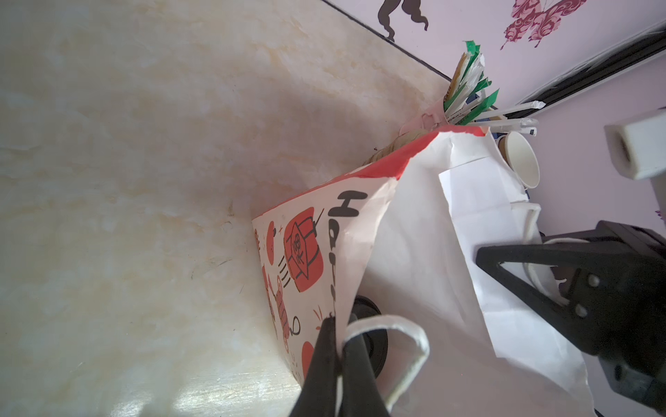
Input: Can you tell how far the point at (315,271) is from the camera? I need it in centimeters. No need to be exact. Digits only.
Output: 11
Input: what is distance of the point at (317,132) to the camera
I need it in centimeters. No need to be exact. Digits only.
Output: 41
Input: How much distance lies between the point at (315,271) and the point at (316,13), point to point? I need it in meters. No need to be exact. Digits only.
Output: 0.54
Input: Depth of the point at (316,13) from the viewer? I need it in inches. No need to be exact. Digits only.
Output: 19
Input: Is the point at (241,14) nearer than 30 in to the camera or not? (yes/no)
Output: Yes.
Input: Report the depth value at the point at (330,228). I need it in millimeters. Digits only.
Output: 103
